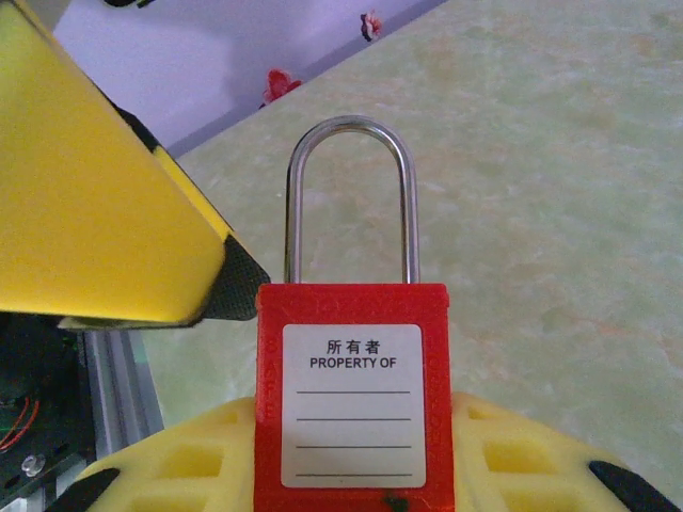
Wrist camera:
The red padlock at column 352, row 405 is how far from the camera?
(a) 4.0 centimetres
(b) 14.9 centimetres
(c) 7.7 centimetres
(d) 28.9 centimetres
c

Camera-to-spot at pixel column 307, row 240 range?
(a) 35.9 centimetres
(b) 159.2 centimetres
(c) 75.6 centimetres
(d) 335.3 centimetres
a

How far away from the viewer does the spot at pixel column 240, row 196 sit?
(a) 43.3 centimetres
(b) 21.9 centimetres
a

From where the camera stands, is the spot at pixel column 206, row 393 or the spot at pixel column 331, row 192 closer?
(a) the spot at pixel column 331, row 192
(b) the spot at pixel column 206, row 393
b

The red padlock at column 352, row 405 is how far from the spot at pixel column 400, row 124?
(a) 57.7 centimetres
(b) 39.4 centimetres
b

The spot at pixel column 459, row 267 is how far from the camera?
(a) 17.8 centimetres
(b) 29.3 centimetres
b

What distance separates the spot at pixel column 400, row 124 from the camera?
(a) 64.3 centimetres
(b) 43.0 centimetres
b

